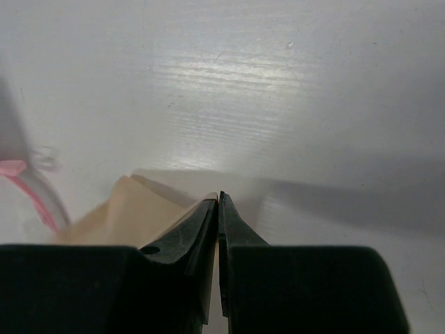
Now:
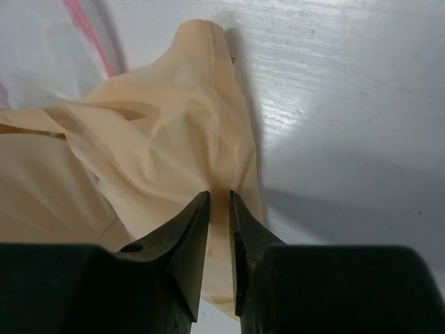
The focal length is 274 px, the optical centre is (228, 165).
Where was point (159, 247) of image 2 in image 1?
on the gripper
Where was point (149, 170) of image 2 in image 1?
hidden
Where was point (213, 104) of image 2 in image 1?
hidden
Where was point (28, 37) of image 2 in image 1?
out of view
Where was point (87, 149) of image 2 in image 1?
hidden
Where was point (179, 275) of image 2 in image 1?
on the gripper
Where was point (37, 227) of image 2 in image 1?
out of view
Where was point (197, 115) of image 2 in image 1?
hidden
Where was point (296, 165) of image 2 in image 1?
hidden
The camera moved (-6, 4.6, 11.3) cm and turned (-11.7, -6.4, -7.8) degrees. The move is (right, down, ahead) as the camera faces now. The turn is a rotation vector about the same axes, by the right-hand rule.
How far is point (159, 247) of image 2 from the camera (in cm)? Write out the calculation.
In image 1: it moves with the camera, so can't triangulate
Depth by eye ~ 7.7 cm
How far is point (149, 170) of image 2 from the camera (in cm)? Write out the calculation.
In image 1: hidden, so can't triangulate
Depth by eye ~ 16.0 cm
